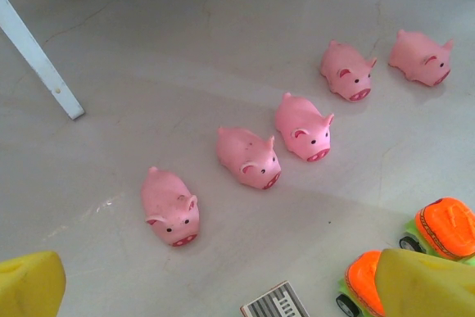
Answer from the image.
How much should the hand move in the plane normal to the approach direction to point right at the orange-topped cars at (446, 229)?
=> right by 12.0 centimetres; down by 3.9 centimetres
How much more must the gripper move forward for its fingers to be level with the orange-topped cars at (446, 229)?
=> 6.3 centimetres
